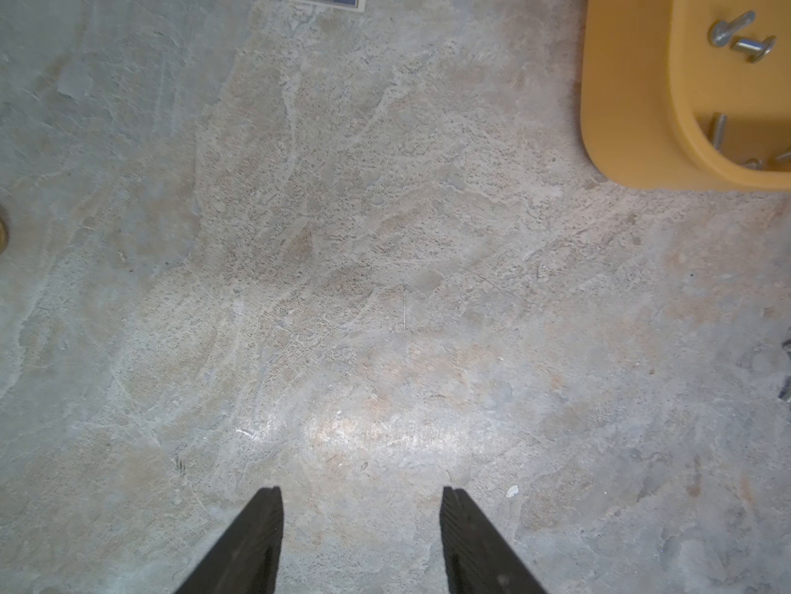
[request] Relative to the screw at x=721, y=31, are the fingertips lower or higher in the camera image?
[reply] lower
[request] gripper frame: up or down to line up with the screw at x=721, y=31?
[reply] up
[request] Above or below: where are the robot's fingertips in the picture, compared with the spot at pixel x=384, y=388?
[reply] below
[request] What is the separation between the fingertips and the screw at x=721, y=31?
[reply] ~11.2in
